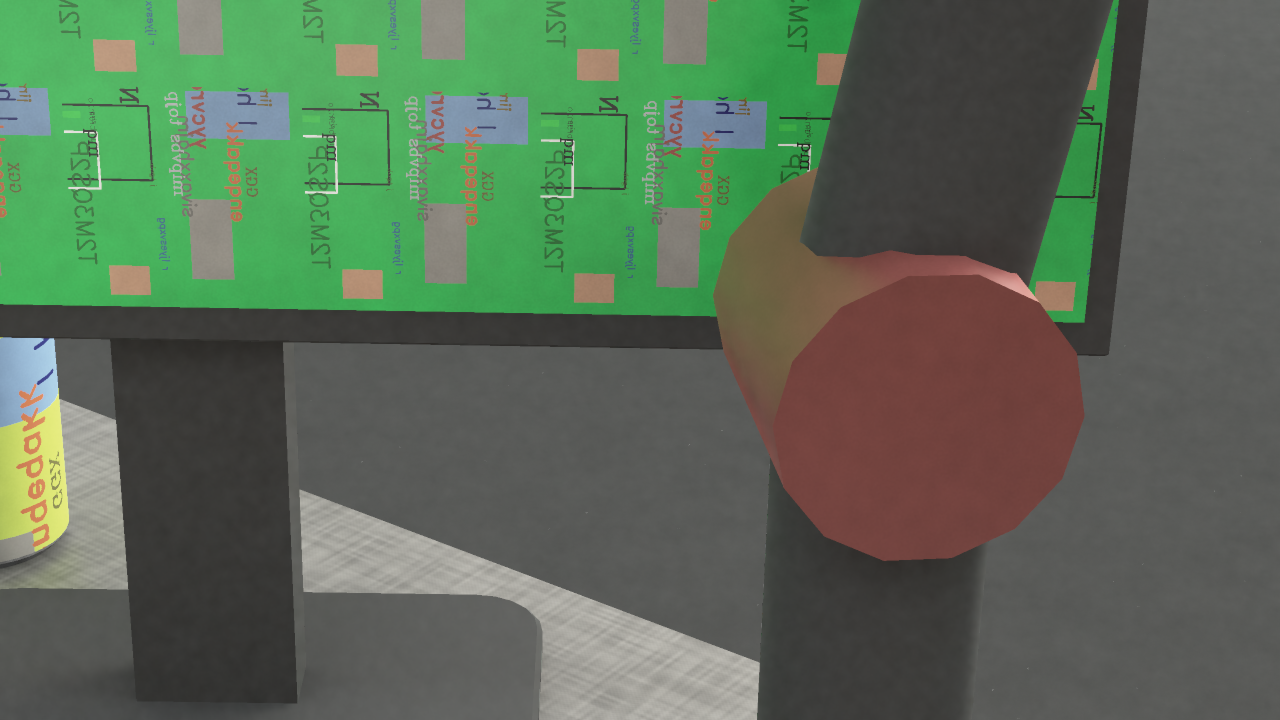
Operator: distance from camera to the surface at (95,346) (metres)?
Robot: around 2.670 m
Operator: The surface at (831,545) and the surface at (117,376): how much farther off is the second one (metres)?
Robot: around 0.146 m
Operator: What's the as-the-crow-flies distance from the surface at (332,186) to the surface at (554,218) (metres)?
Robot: around 0.069 m
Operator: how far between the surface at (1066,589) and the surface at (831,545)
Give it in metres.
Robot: around 1.638 m
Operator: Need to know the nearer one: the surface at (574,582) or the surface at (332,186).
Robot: the surface at (332,186)
